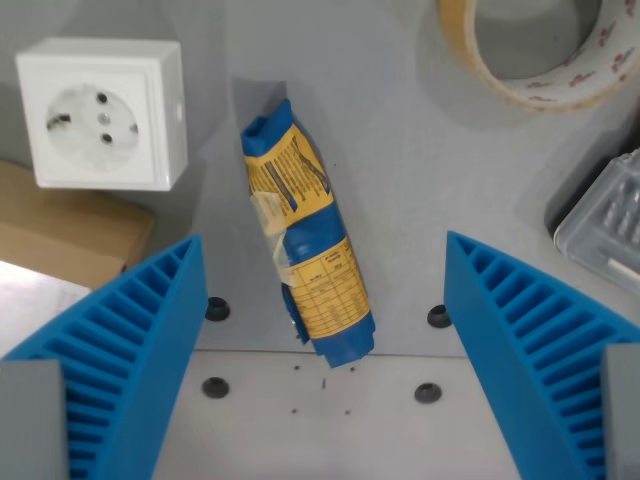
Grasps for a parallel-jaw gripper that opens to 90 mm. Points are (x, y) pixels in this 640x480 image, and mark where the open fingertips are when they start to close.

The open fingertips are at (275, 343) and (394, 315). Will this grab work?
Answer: No

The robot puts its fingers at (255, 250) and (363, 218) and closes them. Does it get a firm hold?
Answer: Yes

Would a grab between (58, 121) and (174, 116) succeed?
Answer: No

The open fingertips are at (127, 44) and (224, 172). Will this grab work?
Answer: No

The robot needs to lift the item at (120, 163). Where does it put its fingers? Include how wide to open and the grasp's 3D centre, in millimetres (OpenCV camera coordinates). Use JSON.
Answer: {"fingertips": [[102, 10], [128, 195]], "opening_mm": 89, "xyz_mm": [-100, -67, 295]}

